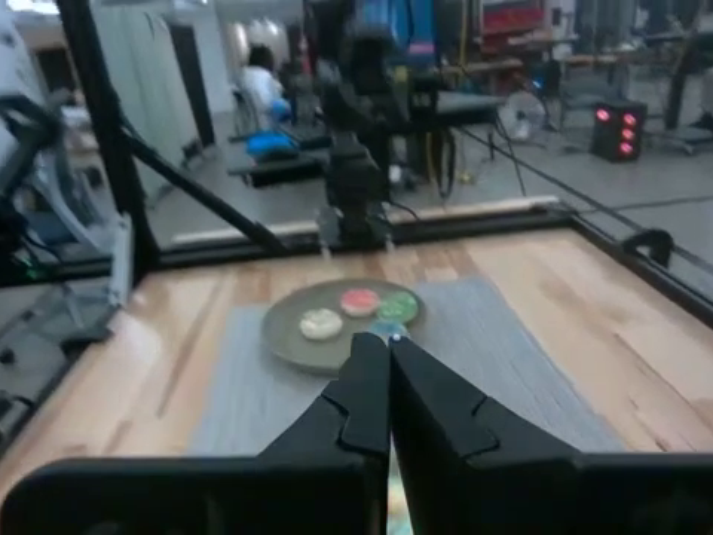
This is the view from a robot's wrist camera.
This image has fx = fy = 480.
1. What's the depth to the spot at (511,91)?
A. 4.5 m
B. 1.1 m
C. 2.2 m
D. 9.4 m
A. 4.5 m
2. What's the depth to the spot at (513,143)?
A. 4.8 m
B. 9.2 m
A. 4.8 m
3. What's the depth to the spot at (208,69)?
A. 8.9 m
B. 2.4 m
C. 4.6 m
C. 4.6 m
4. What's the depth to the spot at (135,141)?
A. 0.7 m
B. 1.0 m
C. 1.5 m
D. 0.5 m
A. 0.7 m
